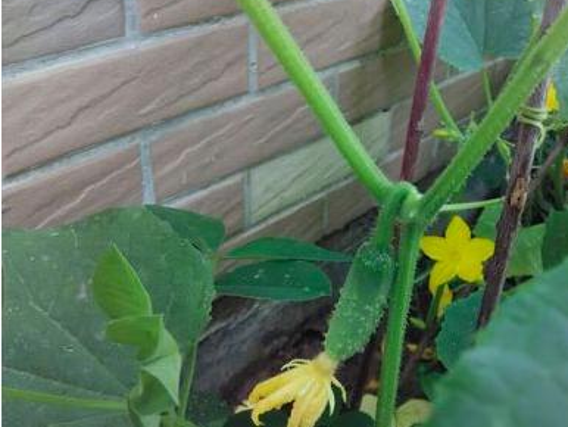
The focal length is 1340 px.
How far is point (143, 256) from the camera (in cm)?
74.7
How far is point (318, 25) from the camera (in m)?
1.073
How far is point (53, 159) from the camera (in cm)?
90.9
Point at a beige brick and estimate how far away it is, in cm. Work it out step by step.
Location: (231, 142)
Opposite edges: (153, 173), (311, 111)
Size in the image = √((311 - 153)² + (173 - 111)²) = 170 px
Physical size ≈ 13.2 cm
Depth = focal length × physical size / size in the image = 1340 × 13.2 / 170 = 104.0 cm
